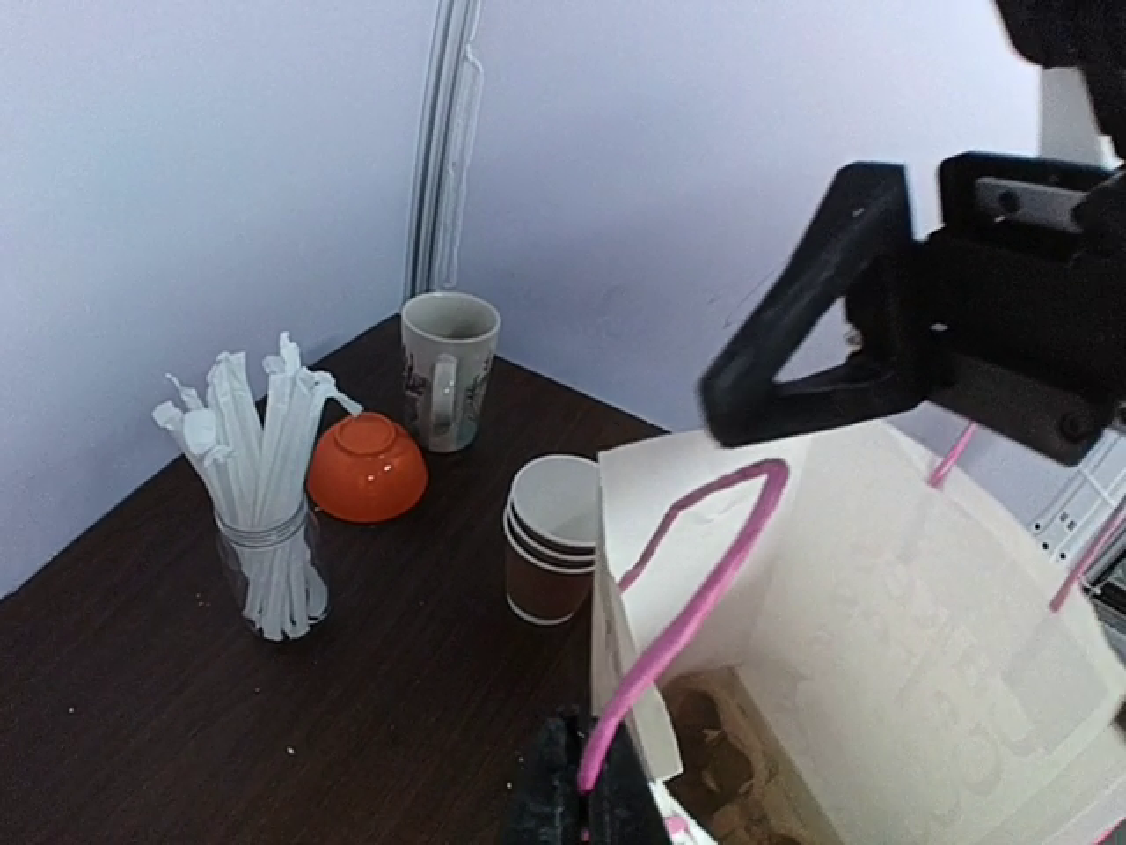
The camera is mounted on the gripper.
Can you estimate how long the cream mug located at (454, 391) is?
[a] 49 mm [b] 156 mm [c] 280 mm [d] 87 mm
b
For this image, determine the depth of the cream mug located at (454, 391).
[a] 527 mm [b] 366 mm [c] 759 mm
a
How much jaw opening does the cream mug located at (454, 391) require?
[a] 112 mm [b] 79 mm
b
